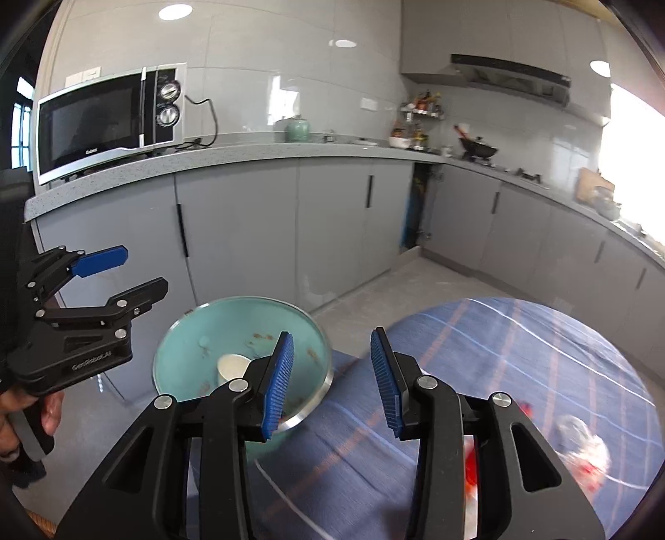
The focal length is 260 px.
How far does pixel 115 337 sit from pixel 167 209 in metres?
0.552

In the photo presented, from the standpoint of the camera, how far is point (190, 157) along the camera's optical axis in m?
0.502

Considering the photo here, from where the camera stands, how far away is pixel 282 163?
72.0cm

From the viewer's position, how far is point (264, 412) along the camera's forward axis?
0.068 metres

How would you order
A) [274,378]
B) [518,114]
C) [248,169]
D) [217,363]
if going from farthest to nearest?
[518,114], [248,169], [217,363], [274,378]

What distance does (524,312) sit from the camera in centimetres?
33.3

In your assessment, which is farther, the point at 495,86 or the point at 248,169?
the point at 495,86

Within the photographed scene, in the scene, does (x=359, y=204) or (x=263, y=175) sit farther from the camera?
(x=359, y=204)

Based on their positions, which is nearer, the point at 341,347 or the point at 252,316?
the point at 252,316

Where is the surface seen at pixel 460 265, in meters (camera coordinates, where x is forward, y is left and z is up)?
(1.691, -0.953, 0.051)

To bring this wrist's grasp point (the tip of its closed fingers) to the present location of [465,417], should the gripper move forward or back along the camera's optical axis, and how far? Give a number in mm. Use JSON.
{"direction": "back", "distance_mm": 68}

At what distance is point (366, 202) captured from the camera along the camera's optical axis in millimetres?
1108

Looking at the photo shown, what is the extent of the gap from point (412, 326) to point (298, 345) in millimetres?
164

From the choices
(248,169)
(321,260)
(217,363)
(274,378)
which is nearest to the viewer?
(274,378)

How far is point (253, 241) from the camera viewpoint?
2.534 feet

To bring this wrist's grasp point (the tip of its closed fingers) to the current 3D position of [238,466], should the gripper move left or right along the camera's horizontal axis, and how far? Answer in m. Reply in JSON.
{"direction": "left", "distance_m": 0.023}

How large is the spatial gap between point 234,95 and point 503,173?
1.603m

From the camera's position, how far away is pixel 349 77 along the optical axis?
1.359 m

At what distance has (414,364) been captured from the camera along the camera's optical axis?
0.291 feet

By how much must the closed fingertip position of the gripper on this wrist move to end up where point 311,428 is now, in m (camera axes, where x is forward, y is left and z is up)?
(0.055, 0.015, -0.093)

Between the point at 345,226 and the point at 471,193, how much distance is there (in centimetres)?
101.0

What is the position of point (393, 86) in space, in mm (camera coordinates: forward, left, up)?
(1667, -534, 1542)

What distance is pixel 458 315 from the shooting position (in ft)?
1.077

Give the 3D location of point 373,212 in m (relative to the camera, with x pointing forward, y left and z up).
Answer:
(1.185, -0.213, 0.282)

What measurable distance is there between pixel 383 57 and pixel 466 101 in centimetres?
80.2

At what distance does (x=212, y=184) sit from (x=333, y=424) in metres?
0.624

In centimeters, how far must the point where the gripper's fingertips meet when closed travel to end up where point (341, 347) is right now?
99.3
